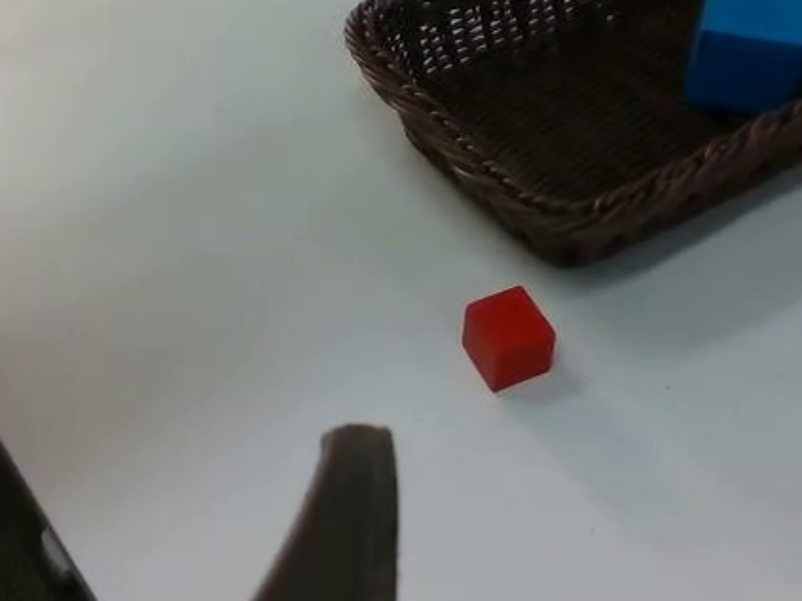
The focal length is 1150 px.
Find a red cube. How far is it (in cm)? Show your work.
Pixel: (509, 336)
Opposite edges: (491, 296), (525, 380)
Span in the image = sqrt((525 - 491)^2 + (380 - 296)^2) = 91 px
Real span: about 3.9 cm
Distance from the camera = focal length * real span / span in the image = 1150 * 3.9 / 91 = 49.3 cm
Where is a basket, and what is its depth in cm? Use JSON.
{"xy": [510, 181], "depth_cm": 51.7}
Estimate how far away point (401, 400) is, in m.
0.501
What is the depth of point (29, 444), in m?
0.493
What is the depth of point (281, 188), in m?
0.601
